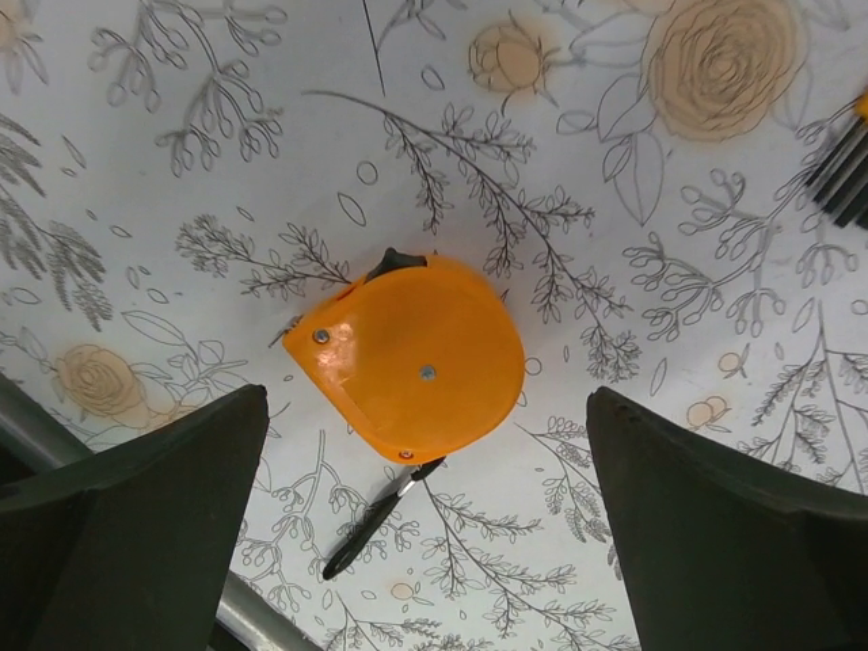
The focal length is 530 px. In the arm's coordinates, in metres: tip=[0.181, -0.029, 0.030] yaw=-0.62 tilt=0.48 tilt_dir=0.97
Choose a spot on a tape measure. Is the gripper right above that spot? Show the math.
Tape measure: pixel (421, 345)
Going straight down, the gripper lands at: (423, 396)
Error right in the image ≈ 0.000 m
Error up in the image ≈ 0.016 m
Image right, in the arm's axes = (cos(yaw), sin(yaw)) = (cos(-0.62), sin(-0.62)) = (0.814, -0.581)
Image up, in the arm's axes = (-sin(yaw), cos(yaw)) = (0.581, 0.814)
Move = error right * image right + error up * image up = 0.000 * (0.814, -0.581) + 0.016 * (0.581, 0.814) = (0.009, 0.013) m
New position = tip + move = (0.181, -0.029) + (0.009, 0.013) = (0.190, -0.016) m
Length of the move = sqrt(0.009^2 + 0.013^2) = 0.016 m
Lined up (within 0.02 m)? 0.016 < 0.02, so yes
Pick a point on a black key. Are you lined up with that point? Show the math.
Black key: pixel (380, 510)
Going straight down, the gripper lands at: (423, 396)
Error right in the image ≈ -0.017 m
Error up in the image ≈ -0.057 m
Image right, in the arm's axes = (cos(yaw), sin(yaw)) = (cos(-0.62), sin(-0.62)) = (0.814, -0.581)
Image up, in the arm's axes = (-sin(yaw), cos(yaw)) = (0.581, 0.814)
Move = error right * image right + error up * image up = -0.017 * (0.814, -0.581) + (-0.057) * (0.581, 0.814) = (-0.047, -0.037) m
New position = tip + move = (0.181, -0.029) + (-0.047, -0.037) = (0.134, -0.066) m
Length of the move = sqrt((-0.047)^2 + (-0.037)^2) = 0.060 m
Lined up (within 0.02 m)? 0.060 >= 0.02, so no
